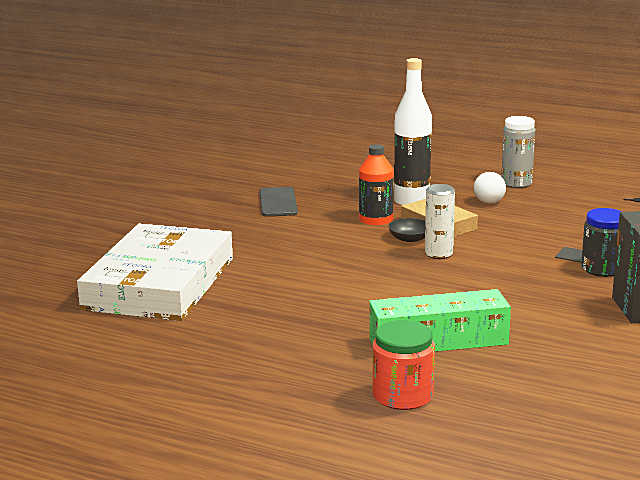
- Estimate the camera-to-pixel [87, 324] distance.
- Looks like 198 centimetres.
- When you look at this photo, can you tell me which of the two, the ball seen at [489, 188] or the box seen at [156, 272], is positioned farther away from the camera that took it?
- The ball is the farther one.
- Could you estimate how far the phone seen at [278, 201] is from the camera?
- The camera is 248 centimetres from the phone seen at [278, 201].
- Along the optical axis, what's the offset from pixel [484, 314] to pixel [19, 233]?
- By about 50 centimetres.
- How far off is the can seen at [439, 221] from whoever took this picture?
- The camera is 218 centimetres from the can seen at [439, 221].
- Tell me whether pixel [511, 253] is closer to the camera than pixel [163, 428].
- Nope
